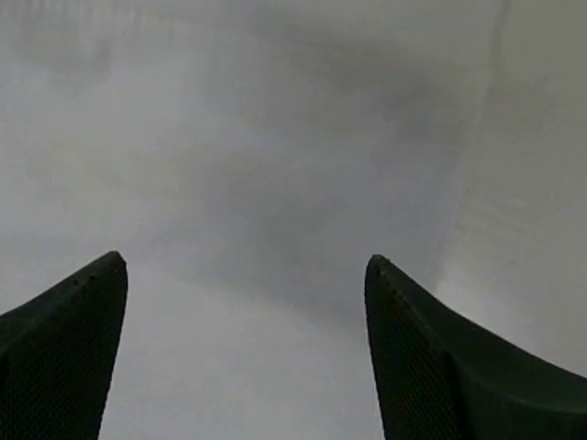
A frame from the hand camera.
Please report the distance between the lens and the surface at (x=384, y=202). (in centimeters) 21.0 cm
Note to self: check how much farther the surface at (x=496, y=324) is from the camera than the clothing @ (x=141, y=15). (in centimeters) 5.5 cm
i need the depth for the surface at (x=271, y=408)
(in centimeters) 25.2 cm
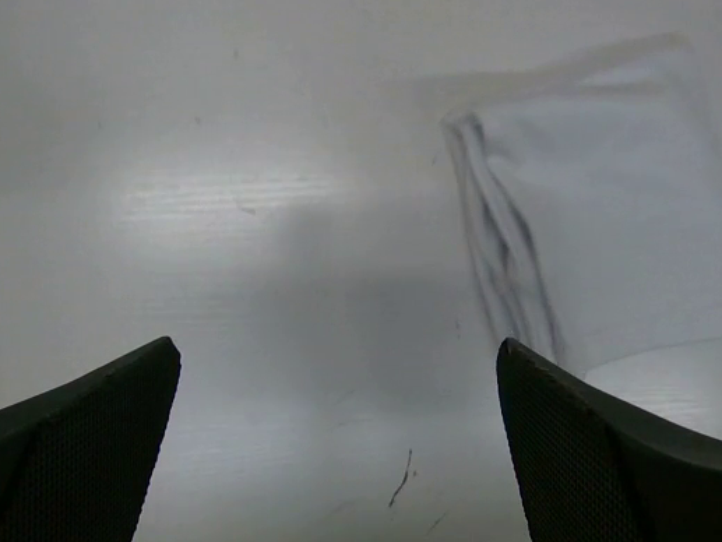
Please report the distance between the lens and the clothing @ (x=608, y=208). (in centimeters) 34.6 cm
Note to self: check how much farther the surface at (x=228, y=527) is from the camera than the surface at (x=509, y=426). (in centimeters) 20.6 cm
i need the depth for the surface at (x=67, y=246)
(in centimeters) 31.4 cm
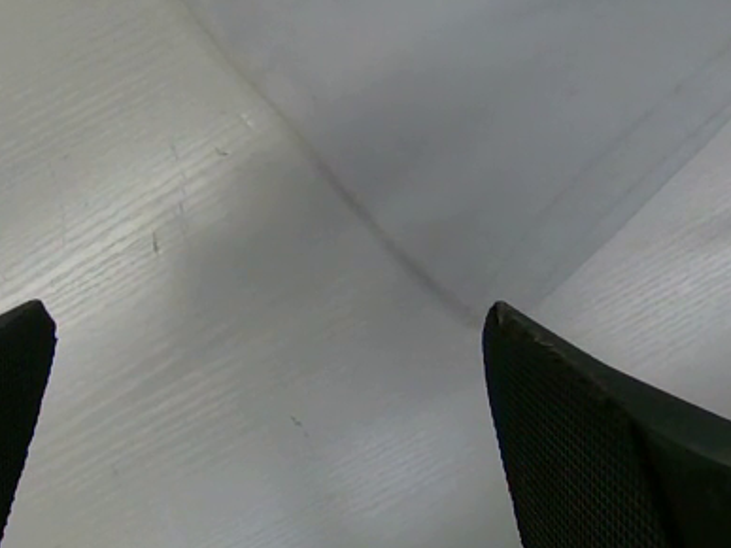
Please report the distance between the lens and the surface at (x=112, y=146). (in centimeters) 31.3 cm
i need the depth for the surface at (x=289, y=380)
(in centimeters) 33.7 cm
